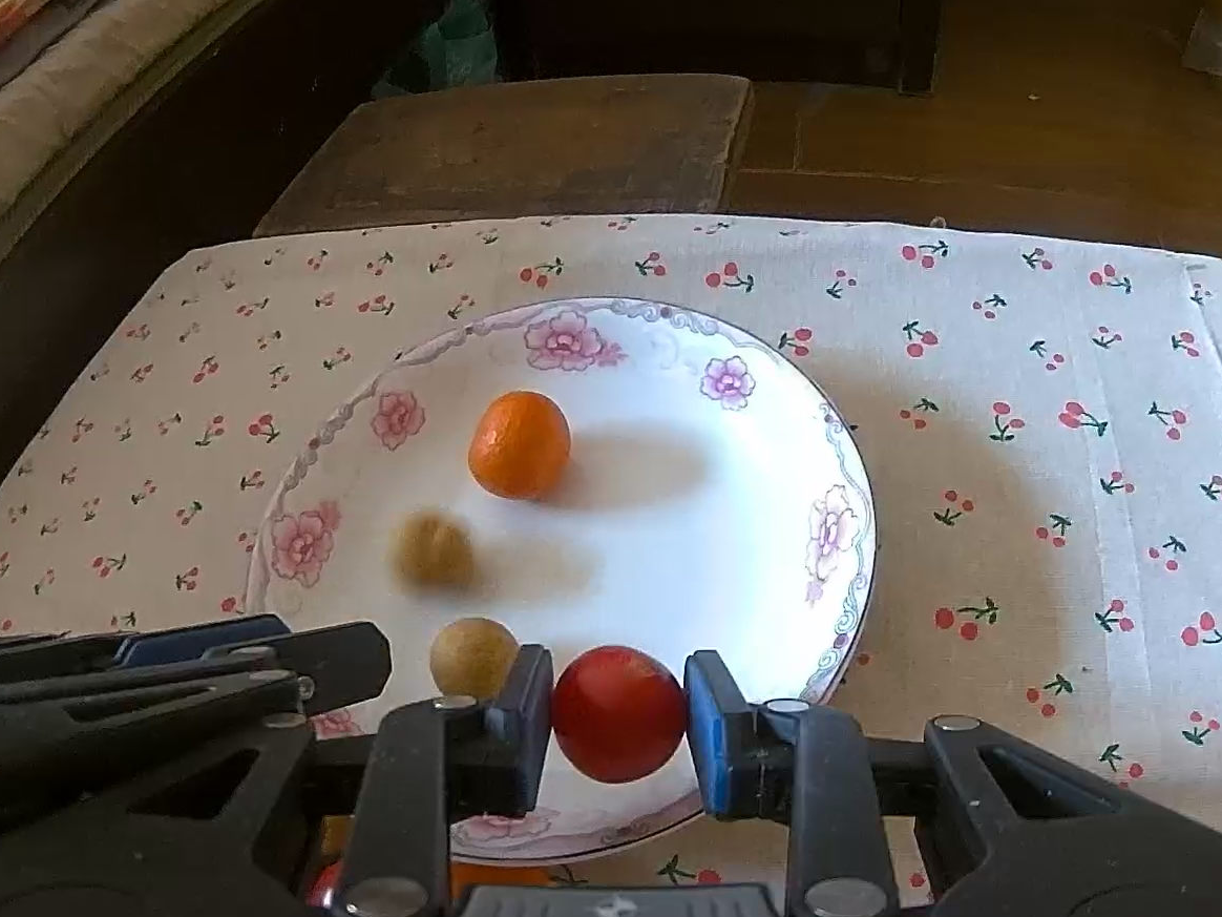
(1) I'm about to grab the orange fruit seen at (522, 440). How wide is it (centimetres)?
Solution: 2.9
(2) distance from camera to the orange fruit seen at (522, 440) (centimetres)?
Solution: 23.7
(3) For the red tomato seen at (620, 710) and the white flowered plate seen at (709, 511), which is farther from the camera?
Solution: white flowered plate
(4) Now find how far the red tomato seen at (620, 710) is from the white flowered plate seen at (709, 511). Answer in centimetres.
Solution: 11.8
